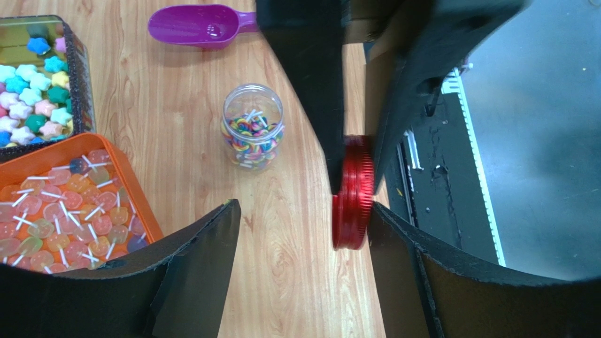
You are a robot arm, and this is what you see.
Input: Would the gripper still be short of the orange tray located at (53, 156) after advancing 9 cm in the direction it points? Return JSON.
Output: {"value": true}
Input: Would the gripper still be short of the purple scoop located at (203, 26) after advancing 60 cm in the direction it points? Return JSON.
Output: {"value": false}
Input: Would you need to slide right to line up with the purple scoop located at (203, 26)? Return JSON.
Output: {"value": false}
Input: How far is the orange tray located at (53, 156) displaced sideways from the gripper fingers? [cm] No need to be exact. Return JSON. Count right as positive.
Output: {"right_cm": -30}
